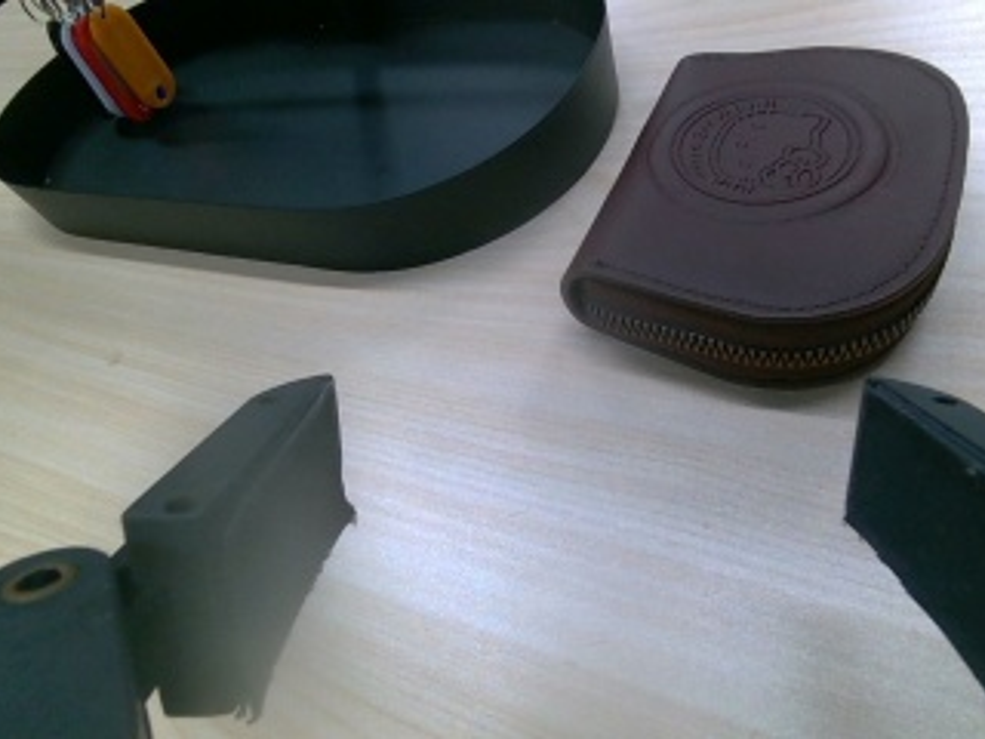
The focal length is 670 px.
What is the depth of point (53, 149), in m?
0.334
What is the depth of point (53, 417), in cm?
22.6
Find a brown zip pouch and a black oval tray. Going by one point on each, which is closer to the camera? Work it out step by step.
Brown zip pouch: at (755, 269), depth ≈ 15.6 cm
Black oval tray: at (380, 127), depth ≈ 27.6 cm
Depths: 15.6 < 27.6
Answer: brown zip pouch
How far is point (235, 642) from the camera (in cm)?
6.8
